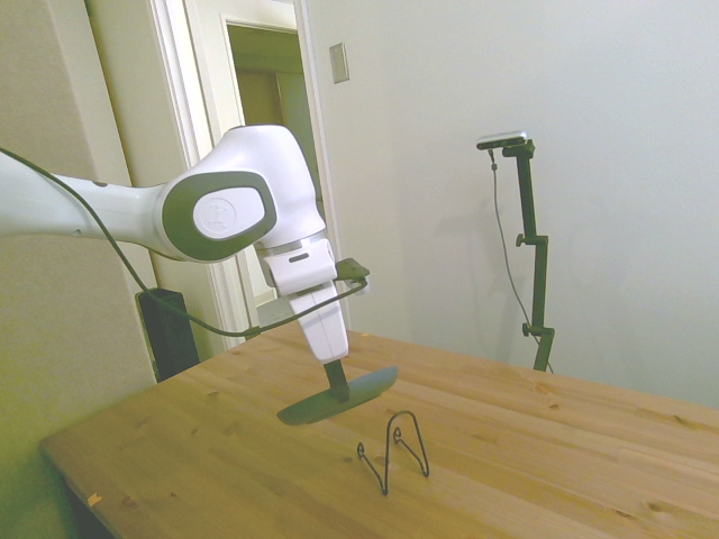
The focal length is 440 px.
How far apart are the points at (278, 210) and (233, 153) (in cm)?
7.1
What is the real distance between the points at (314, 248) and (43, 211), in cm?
26.4
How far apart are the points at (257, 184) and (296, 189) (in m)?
0.047
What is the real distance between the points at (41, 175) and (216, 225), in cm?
18.2
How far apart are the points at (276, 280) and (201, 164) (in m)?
0.133
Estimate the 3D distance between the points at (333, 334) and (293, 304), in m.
0.048
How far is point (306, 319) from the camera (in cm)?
43.0
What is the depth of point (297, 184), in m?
0.463
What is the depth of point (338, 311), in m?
0.435
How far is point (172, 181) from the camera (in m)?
0.405
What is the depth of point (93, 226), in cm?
46.0
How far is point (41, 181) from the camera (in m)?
0.423
